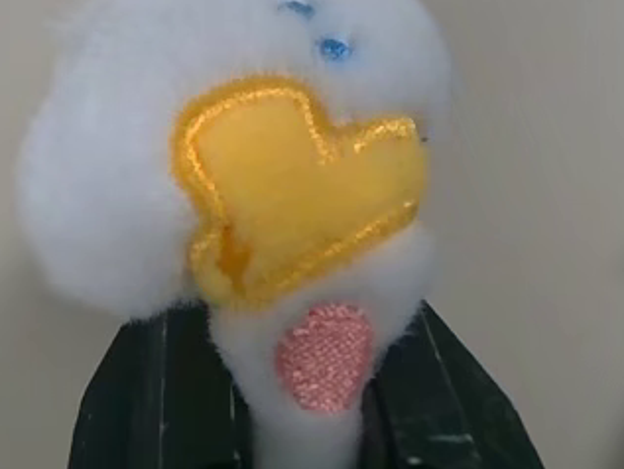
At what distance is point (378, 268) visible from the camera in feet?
0.221

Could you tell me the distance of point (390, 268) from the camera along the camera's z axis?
6.8 centimetres

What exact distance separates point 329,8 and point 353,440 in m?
0.041

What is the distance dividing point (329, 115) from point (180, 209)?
0.016 metres

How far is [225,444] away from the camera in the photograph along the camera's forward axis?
0.201 ft

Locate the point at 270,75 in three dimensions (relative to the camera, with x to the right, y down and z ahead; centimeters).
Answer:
(-0.4, -1.4, 7.0)

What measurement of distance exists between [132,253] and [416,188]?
2.6cm

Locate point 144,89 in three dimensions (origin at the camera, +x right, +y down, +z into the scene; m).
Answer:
(-0.015, -0.013, 0.069)

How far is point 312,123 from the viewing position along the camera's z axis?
0.069 metres

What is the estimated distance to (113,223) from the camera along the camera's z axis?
0.069 m

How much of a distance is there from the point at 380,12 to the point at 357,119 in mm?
16

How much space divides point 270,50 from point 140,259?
0.075 feet

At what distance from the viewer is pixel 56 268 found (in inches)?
2.83

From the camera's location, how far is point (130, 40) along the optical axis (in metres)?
0.072

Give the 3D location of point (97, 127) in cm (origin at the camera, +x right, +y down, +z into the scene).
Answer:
(-1.9, -1.0, 6.9)

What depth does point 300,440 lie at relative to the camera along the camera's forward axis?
0.220ft

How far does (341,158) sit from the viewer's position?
0.068 metres
